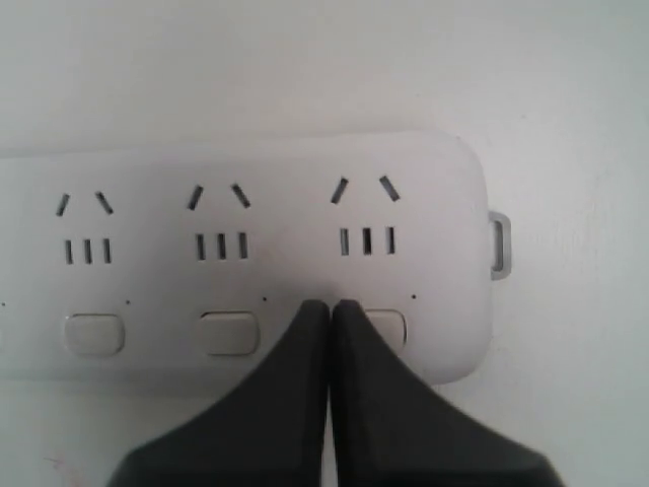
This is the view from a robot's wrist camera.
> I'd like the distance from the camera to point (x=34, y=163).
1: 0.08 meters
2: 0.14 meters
2
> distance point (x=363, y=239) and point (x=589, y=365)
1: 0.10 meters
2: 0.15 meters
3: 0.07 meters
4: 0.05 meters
3
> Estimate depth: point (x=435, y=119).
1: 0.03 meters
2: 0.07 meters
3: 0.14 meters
3
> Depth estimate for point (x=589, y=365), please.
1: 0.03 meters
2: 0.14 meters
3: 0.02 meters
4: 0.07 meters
2
